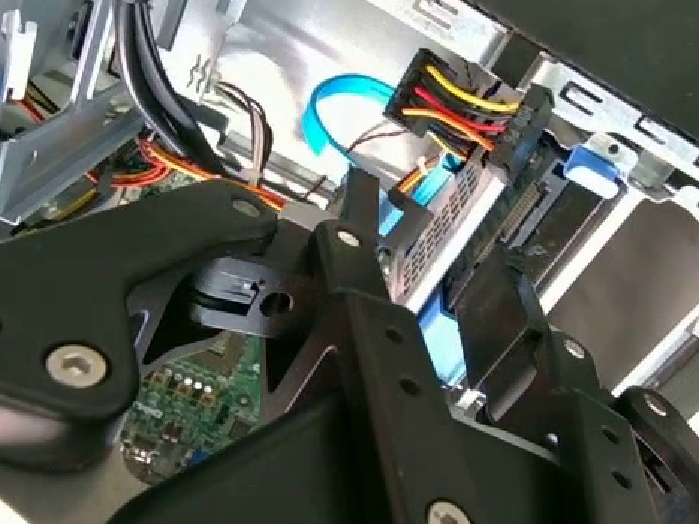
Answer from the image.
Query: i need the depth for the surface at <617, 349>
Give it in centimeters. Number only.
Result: 24.8
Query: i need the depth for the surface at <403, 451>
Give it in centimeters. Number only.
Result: 6.9
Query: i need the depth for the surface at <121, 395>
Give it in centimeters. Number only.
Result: 6.6
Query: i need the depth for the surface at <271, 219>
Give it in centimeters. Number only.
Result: 11.1
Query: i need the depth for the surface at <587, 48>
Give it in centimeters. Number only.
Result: 15.1
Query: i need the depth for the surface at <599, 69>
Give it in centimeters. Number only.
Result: 15.4
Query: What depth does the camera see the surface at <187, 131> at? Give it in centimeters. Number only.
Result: 25.3
